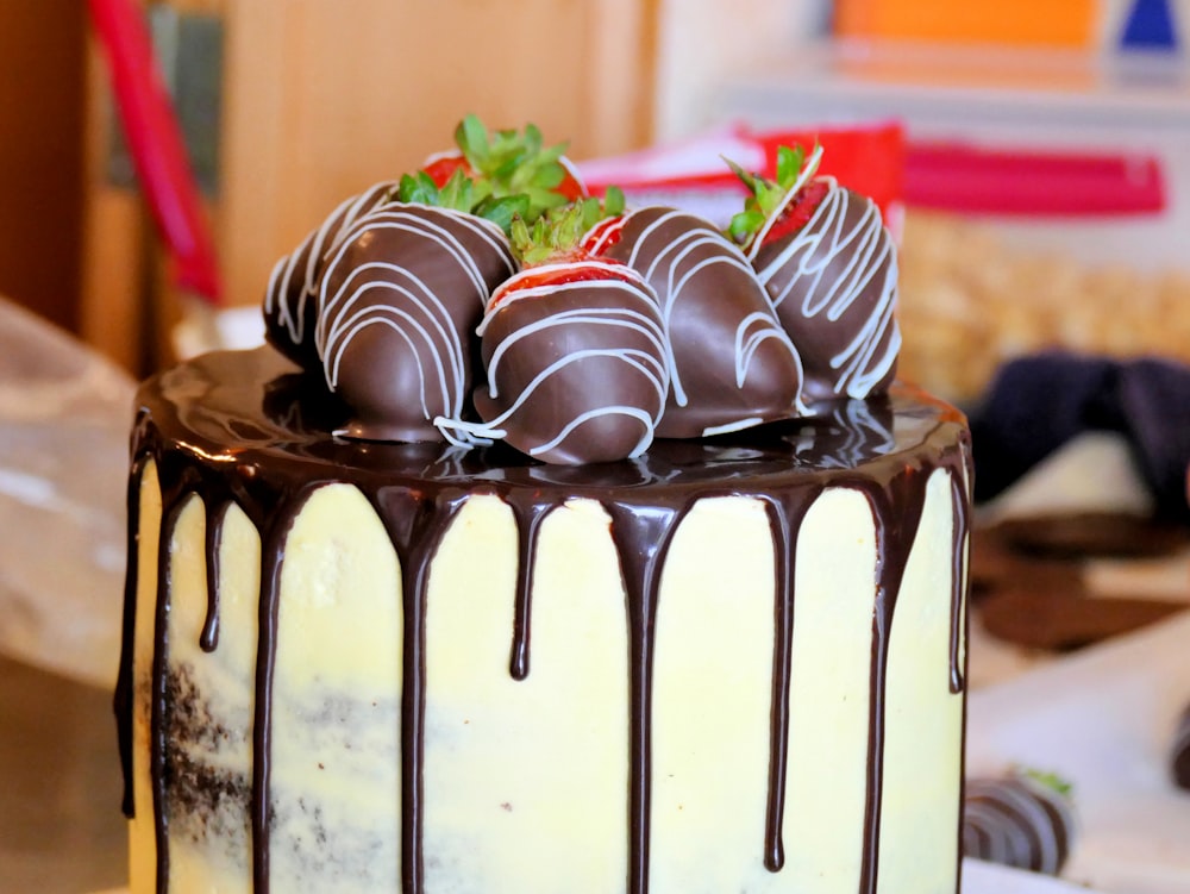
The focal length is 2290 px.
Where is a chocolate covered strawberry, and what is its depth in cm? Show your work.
Pixel: (407, 310)
Edges: (371, 438), (457, 174)
Size in pixels = √((457 − 371)² + (438 − 174)²) = 278 px
Physical size ≈ 5.2 cm
Depth = focal length × physical size / size in pixels = 2290 × 5.2 / 278 = 42.8 cm
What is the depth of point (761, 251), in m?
0.461
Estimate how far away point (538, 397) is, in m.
0.413
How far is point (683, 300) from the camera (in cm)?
43.4
